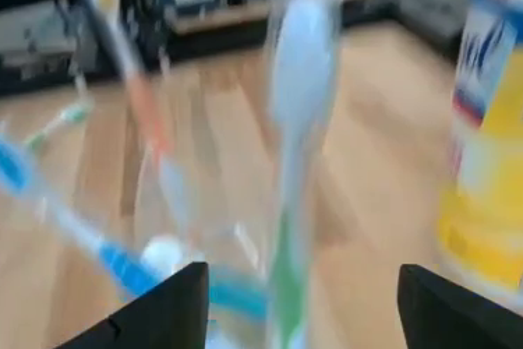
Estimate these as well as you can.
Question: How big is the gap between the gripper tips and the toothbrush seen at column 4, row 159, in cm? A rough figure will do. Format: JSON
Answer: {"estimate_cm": 11}

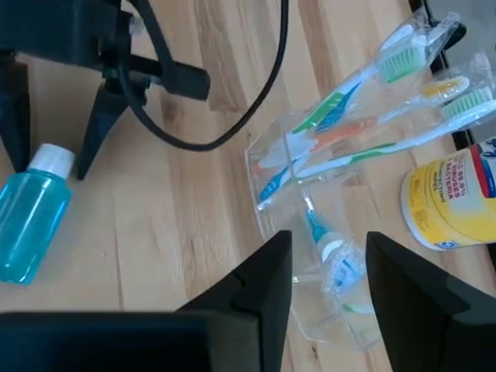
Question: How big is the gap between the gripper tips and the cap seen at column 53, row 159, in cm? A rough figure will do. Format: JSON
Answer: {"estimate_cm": 21}

